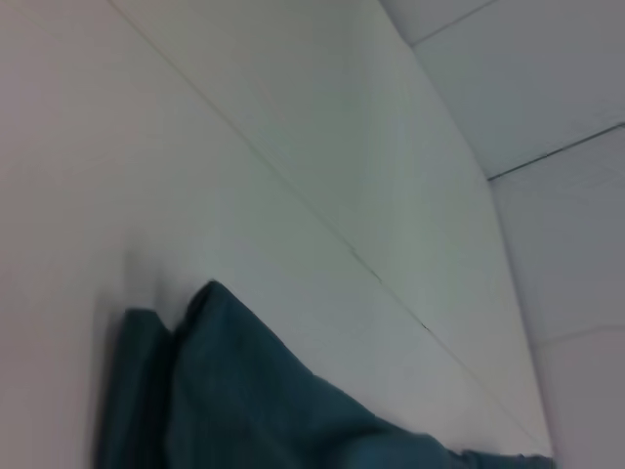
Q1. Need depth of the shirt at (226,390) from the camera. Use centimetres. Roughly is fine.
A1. Approx. 27 cm

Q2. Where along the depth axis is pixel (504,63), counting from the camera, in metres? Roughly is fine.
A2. Approx. 0.99 m

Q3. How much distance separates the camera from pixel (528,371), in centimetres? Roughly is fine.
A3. Approx. 93 cm

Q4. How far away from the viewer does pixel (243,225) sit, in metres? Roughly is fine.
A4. Approx. 0.36 m

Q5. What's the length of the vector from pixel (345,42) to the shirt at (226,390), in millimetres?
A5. Approx. 514 mm

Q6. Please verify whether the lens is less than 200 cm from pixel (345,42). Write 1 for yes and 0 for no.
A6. 1

